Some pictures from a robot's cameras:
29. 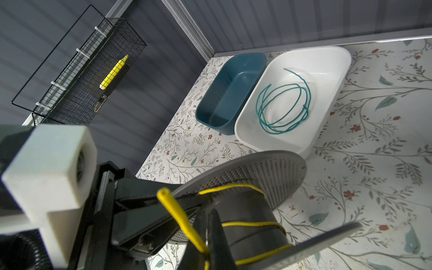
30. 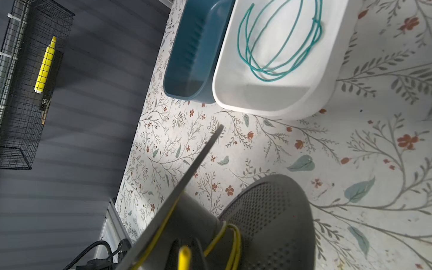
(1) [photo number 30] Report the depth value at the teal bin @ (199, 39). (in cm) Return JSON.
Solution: {"value_cm": 48.3}
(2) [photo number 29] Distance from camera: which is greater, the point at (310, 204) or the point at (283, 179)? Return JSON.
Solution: {"value": "point at (310, 204)"}
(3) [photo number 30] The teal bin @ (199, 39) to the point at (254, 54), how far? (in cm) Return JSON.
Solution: {"value_cm": 18.7}
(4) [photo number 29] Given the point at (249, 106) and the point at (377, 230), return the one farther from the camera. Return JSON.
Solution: {"value": "point at (249, 106)"}
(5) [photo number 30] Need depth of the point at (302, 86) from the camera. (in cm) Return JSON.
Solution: {"value_cm": 29.3}
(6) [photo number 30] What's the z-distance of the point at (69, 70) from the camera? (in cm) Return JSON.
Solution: {"value_cm": 54.4}
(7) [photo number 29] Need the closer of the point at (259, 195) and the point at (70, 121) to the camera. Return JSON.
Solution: {"value": "point at (259, 195)"}
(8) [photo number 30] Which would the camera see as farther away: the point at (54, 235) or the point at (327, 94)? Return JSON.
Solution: {"value": "point at (54, 235)"}
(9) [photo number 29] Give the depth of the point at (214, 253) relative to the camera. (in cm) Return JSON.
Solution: {"value_cm": 6.1}
